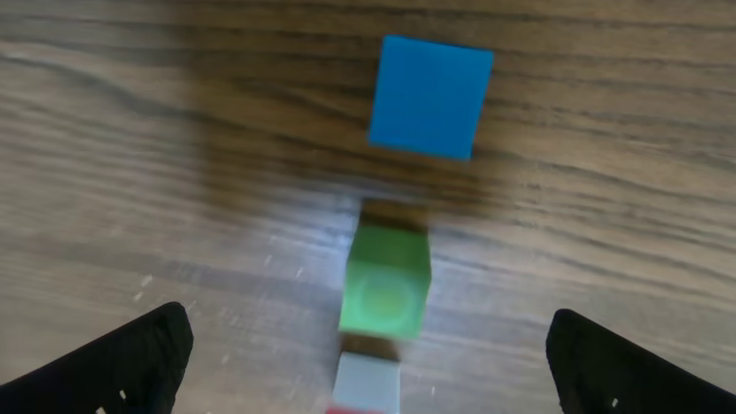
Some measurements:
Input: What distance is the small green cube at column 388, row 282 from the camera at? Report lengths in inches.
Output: 4.4 inches
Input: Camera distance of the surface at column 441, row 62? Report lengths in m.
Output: 0.088 metres
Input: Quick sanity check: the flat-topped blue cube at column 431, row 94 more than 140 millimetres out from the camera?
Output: Nope
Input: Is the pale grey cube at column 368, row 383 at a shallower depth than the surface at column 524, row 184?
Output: Nope
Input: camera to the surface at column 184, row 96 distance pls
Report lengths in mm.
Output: 124 millimetres
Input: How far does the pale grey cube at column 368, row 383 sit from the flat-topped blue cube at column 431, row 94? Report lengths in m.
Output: 0.113 metres
